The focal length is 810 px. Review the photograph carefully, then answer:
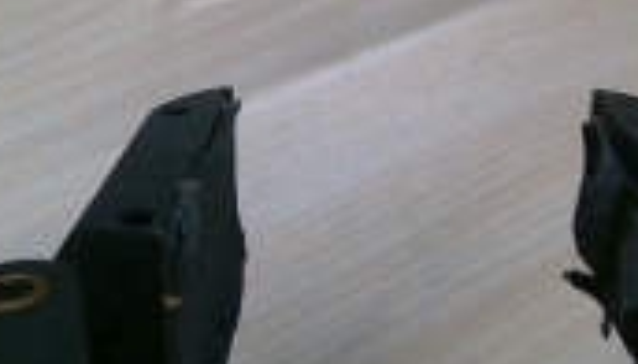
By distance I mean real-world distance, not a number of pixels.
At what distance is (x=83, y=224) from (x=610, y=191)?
60 millimetres

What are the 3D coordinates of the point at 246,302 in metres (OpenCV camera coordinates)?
(-0.012, 0.021, 0.142)

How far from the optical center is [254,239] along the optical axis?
0.149 metres

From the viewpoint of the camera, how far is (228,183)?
95mm

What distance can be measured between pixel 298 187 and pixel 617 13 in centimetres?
9.5

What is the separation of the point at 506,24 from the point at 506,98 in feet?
0.071

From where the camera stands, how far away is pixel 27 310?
0.223ft

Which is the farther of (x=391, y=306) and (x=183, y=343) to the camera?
(x=391, y=306)

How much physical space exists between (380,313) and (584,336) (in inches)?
1.51

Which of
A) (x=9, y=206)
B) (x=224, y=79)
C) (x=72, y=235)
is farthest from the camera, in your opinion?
(x=224, y=79)

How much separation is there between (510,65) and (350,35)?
3.7cm

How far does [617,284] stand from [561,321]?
2.58 inches

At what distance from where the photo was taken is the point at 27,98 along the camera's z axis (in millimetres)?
156

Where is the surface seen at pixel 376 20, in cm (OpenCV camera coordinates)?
(1.3, -3.6, 17.9)

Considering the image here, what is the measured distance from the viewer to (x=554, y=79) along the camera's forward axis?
17.8cm

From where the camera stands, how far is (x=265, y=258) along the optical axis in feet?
0.483

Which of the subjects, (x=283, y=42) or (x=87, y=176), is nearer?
(x=87, y=176)

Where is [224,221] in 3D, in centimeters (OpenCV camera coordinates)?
(-1.1, 0.4, 9.4)

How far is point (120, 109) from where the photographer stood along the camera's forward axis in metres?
0.158

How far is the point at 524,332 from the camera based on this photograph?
148mm

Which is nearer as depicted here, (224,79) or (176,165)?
(176,165)

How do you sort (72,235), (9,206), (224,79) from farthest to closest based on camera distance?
(224,79), (9,206), (72,235)

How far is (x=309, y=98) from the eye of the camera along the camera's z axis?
166 mm
